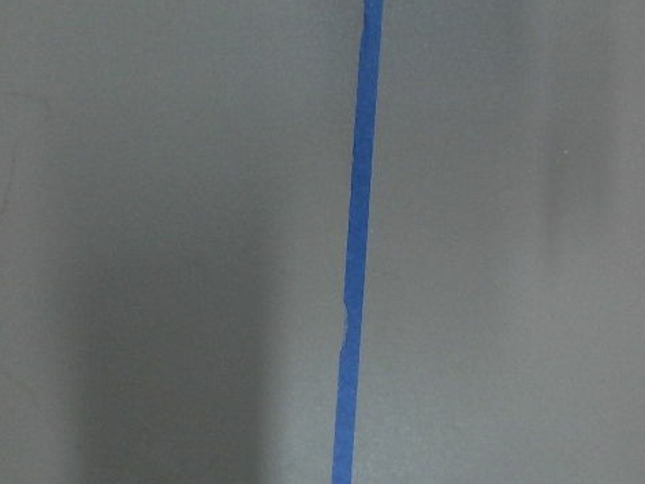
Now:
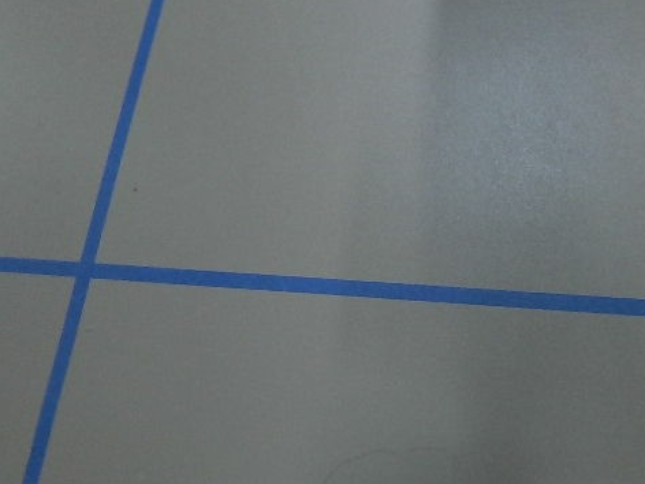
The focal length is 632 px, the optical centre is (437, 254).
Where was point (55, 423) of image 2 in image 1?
out of view
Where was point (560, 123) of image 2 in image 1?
out of view
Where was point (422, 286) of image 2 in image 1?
out of view
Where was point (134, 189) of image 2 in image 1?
out of view
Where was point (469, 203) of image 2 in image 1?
out of view
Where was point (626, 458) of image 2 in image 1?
[244, 102]
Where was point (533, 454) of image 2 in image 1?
[140, 98]
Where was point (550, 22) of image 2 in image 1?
out of view
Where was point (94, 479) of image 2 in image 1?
out of view
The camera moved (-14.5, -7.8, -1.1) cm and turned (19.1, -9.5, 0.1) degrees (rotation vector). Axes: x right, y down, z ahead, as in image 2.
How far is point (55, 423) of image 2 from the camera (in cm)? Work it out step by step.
Match in image 1: out of view, so can't triangulate
Depth by eye: about 37.8 cm
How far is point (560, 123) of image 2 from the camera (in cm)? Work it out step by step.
Match in image 1: out of view, so can't triangulate
Depth by eye: about 40.5 cm
